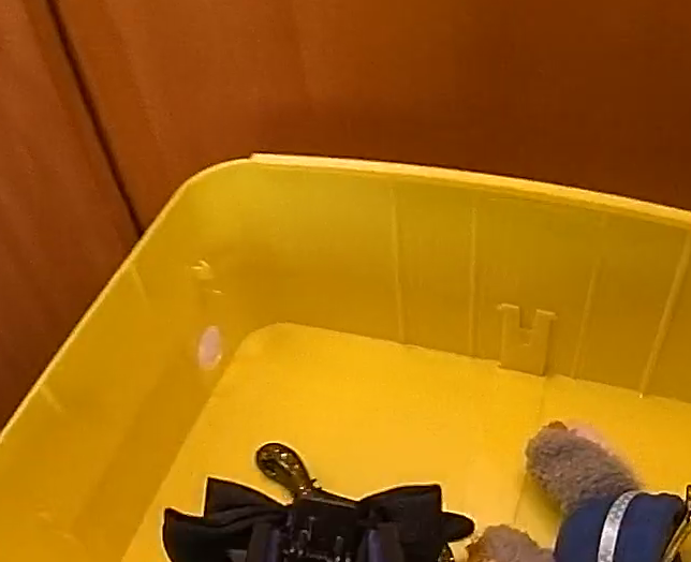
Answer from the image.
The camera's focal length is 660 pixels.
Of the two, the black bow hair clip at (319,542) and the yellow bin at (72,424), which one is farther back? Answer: The yellow bin.
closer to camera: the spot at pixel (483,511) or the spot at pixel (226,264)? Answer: The spot at pixel (483,511).
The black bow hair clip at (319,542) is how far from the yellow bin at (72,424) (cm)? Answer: 17 cm.
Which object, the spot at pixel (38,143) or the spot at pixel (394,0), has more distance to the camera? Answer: The spot at pixel (38,143).
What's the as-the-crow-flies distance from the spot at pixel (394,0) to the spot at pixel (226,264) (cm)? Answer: 17 cm.
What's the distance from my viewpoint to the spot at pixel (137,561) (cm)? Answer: 29 cm.
